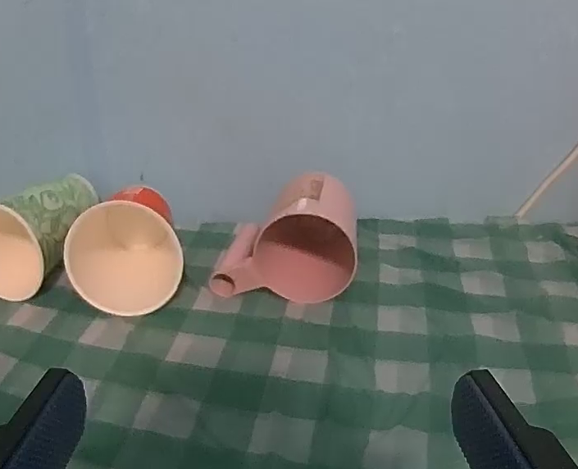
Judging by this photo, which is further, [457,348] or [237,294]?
[237,294]

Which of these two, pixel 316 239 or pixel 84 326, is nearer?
pixel 84 326

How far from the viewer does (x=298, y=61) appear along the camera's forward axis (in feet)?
1.40

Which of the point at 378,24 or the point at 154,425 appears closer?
the point at 154,425

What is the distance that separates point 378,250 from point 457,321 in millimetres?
113

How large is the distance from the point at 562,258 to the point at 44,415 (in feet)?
1.45

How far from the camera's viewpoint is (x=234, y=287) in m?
0.40

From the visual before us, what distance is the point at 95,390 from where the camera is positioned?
0.29 m

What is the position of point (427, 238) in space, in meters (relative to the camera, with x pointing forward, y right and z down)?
(0.458, 0.129, 0.003)

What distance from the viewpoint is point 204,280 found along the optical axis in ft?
1.34

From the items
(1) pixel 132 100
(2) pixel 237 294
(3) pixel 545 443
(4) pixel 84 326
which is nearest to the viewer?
(3) pixel 545 443

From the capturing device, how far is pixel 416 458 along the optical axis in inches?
9.66

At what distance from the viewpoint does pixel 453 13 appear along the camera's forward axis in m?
0.40

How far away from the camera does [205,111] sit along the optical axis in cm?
45.3

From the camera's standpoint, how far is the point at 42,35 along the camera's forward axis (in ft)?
1.38

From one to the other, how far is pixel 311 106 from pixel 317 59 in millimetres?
43

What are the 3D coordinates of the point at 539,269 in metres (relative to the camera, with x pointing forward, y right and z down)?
(0.402, 0.218, 0.029)

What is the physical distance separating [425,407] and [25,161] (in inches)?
17.87

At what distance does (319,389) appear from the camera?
29.7cm

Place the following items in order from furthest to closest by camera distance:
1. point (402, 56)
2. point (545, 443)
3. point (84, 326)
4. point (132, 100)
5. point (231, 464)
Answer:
point (132, 100)
point (402, 56)
point (84, 326)
point (231, 464)
point (545, 443)

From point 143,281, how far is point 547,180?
39.2 centimetres

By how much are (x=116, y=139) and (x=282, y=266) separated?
0.704 ft

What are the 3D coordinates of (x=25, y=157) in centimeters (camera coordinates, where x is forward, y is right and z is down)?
(48.1, -28.0, -8.4)
